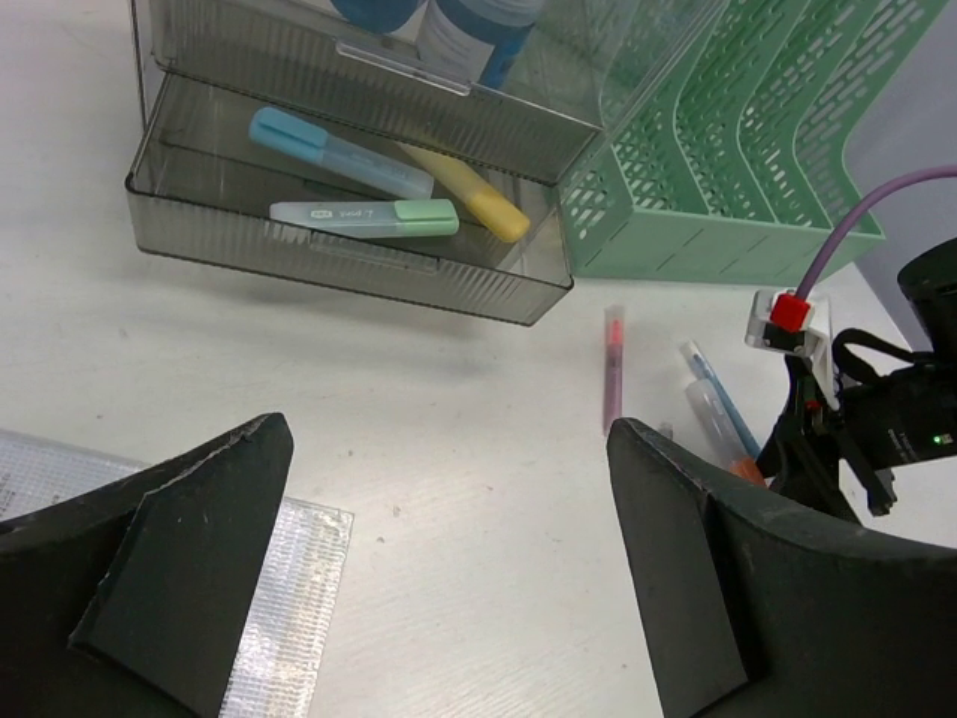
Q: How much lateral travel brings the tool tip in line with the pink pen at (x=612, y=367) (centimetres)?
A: 12.0 centimetres to the right
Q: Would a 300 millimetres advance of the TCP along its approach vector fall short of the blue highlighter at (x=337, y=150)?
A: no
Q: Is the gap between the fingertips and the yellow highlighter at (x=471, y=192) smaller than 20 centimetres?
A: no
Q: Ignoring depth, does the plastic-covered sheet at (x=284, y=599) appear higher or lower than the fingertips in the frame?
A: lower
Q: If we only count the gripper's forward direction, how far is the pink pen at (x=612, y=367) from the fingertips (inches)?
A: approximately 8.5 inches
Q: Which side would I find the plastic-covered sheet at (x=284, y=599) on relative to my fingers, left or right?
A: left
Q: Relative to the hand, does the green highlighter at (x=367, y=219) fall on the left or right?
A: left
